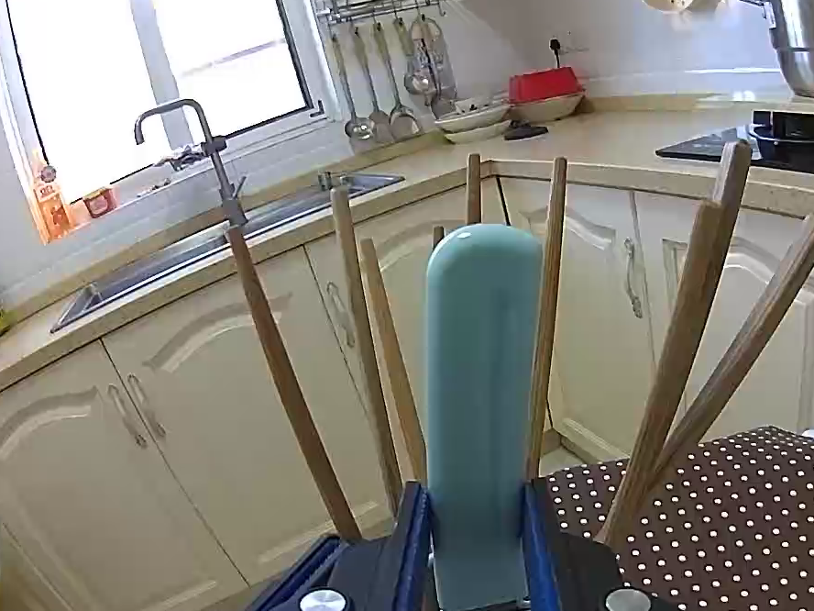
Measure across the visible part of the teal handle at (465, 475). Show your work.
Real size ~ 1.9 cm
Edge pixels: (427, 475), (524, 475)
Size in pixels = 524 - 427 = 97 px
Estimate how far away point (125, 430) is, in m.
0.892
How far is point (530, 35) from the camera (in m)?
1.567
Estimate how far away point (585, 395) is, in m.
1.197
